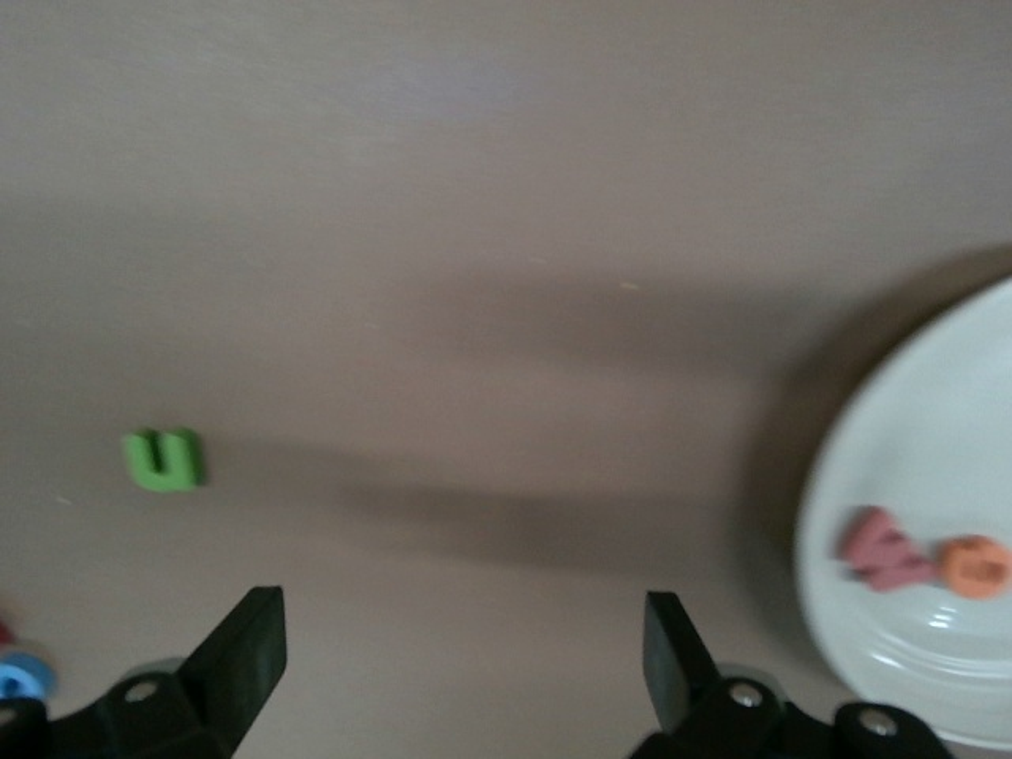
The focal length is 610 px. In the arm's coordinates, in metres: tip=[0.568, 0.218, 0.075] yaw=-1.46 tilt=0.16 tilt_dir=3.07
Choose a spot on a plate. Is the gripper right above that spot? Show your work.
Plate: pixel (919, 446)
Going straight down, the gripper lands at: (486, 479)
Offset right in the image ≈ 0.162 m
Offset up in the image ≈ 0.016 m
Image right, in the arm's axes = (cos(yaw), sin(yaw)) = (cos(-1.46), sin(-1.46)) = (0.111, -0.994)
Image up, in the arm's axes = (-sin(yaw), cos(yaw)) = (0.994, 0.111)
Move = offset right × image right + offset up × image up = 0.162 × (0.111, -0.994) + 0.016 × (0.994, 0.111) = (0.034, -0.159) m
Target = tip + move = (0.568, 0.218) + (0.034, -0.159) = (0.602, 0.059) m
Distance to move = √(0.034² + (-0.159)²) = 0.163 m
Lined up (within 0.02 m)? 0.163 ≥ 0.02, so no
